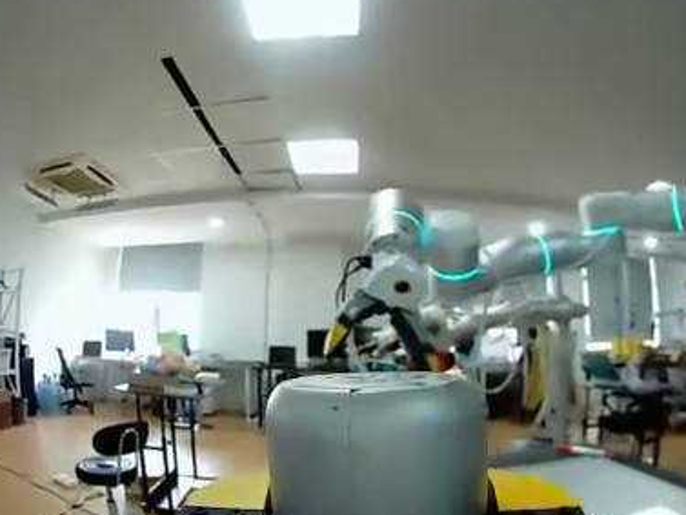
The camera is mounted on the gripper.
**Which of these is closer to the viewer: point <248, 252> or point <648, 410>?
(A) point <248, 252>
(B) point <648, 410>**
B

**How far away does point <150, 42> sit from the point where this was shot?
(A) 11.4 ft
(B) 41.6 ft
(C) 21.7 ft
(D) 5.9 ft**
D

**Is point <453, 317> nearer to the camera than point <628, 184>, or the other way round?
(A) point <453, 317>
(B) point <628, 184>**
A

